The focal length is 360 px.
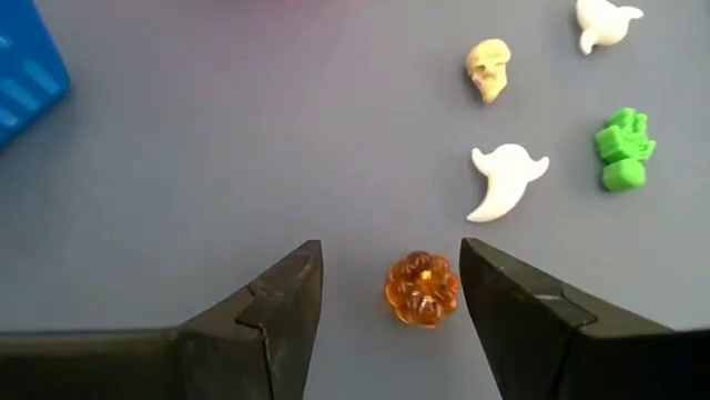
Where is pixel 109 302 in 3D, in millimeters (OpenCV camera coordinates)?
(-69, 30, 103)

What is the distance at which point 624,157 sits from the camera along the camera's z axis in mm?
142

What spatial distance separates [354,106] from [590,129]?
103 millimetres

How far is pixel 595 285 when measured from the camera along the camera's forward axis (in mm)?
134

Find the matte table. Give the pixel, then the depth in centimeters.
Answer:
(222, 156), 11.9 centimeters

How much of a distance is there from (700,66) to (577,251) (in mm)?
127

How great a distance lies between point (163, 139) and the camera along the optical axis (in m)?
0.117

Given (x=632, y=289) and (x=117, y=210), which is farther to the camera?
(x=632, y=289)

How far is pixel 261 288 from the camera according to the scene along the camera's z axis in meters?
0.074

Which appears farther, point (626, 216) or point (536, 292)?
point (626, 216)

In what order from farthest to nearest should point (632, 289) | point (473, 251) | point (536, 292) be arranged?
point (632, 289) → point (473, 251) → point (536, 292)

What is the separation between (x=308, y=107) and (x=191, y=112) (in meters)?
0.040

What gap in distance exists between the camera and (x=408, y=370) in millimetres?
114

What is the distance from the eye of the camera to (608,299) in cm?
13.4

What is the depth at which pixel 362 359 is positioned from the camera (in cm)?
11.2

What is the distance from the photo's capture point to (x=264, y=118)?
126 mm

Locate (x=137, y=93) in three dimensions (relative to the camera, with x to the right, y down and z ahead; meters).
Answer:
(-0.071, -0.035, 0.119)

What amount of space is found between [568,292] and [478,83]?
3.70 inches
